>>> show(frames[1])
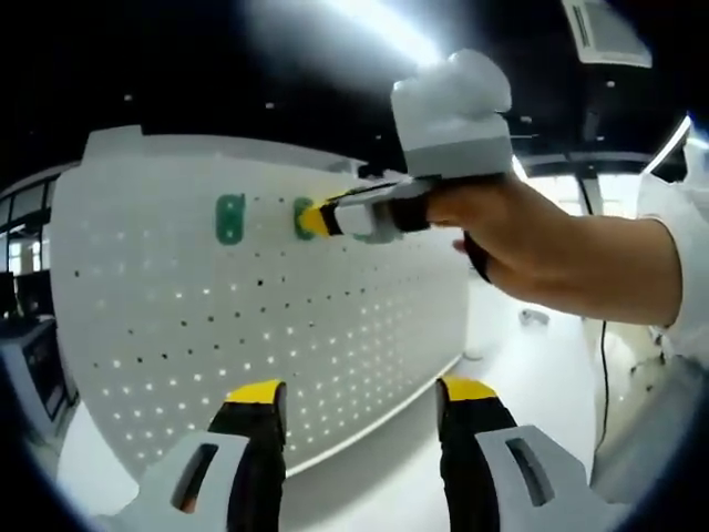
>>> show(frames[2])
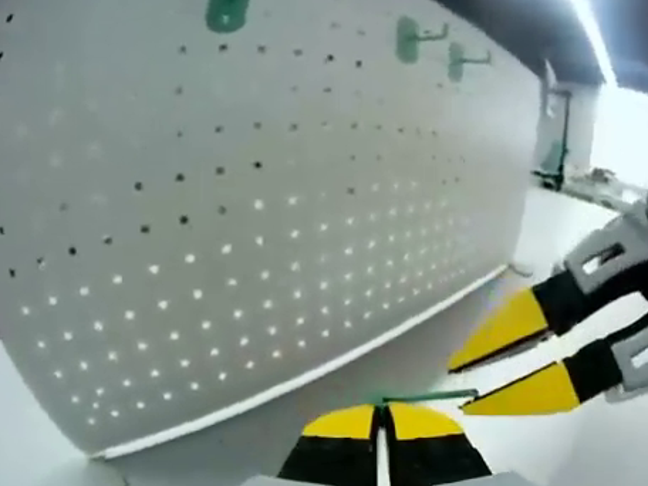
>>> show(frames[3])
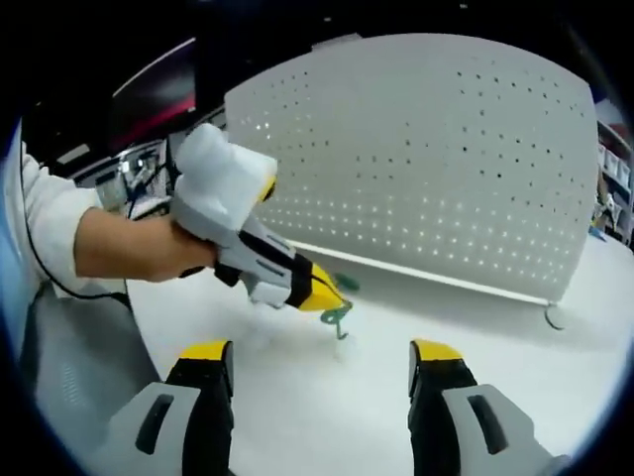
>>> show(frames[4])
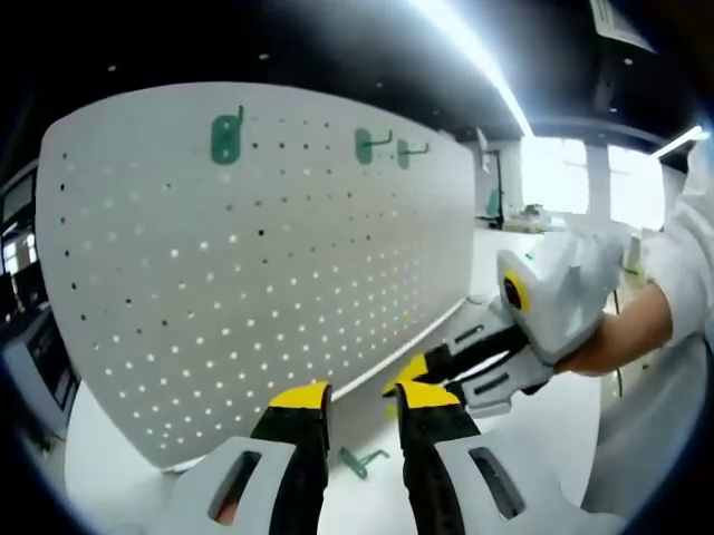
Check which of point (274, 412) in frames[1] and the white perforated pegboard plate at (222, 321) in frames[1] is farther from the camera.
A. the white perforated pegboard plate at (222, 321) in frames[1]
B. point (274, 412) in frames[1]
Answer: A
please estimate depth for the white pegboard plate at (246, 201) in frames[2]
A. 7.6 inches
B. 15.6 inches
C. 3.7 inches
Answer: A
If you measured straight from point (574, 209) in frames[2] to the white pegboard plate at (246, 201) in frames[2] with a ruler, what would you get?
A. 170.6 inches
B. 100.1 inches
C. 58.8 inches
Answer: C
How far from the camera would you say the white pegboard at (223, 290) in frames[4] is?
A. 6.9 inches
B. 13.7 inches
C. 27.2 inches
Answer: A
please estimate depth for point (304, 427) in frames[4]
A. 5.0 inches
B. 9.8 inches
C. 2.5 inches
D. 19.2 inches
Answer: C
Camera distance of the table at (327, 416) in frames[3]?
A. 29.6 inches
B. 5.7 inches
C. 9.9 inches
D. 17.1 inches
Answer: B
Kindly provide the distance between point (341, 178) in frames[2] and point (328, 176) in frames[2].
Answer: 0.5 inches
